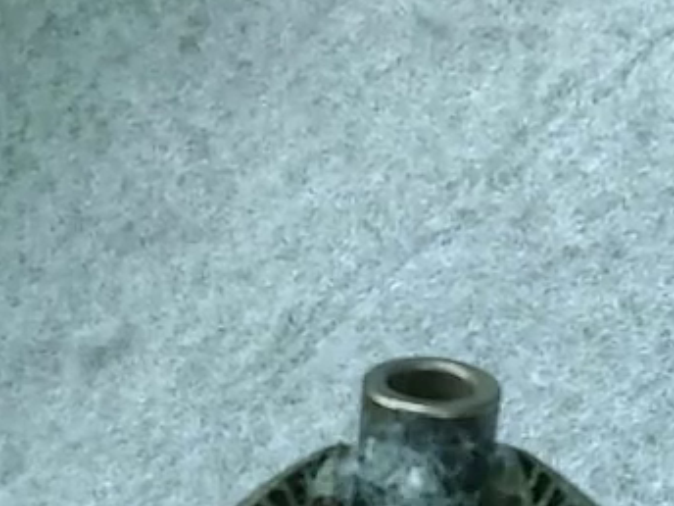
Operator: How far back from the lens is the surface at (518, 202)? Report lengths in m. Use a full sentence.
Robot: From the lens, the surface at (518, 202) is about 0.225m away.
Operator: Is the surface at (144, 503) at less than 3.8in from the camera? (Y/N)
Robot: N
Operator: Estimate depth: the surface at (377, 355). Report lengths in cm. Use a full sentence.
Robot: The surface at (377, 355) sits 22.6cm from the camera.
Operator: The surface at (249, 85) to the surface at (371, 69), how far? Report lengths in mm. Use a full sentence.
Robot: A straight line from the surface at (249, 85) to the surface at (371, 69) would be 36mm long.
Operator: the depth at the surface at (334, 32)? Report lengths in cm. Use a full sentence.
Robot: From the viewpoint of this photo, the surface at (334, 32) is 26.0cm away.
